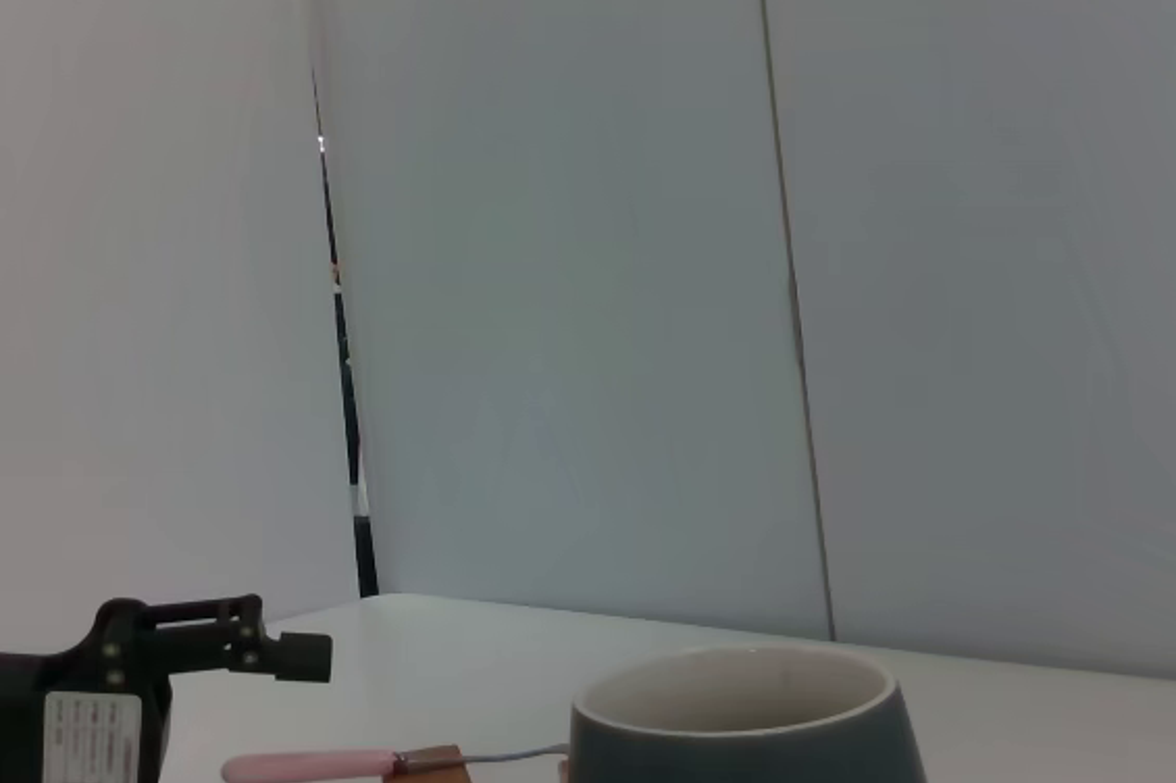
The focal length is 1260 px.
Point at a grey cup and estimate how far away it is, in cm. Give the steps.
Position in the image: (785, 742)
Edge pixels: (573, 743), (914, 743)
Apparent span = 914 - 573 = 341 px
Actual span ≈ 7.6 cm
Distance from the camera = focal length · actual span / apparent span = 1260 · 7.6 / 341 = 28.1 cm
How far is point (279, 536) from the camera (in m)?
0.91
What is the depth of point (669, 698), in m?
0.33
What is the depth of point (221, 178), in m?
0.89
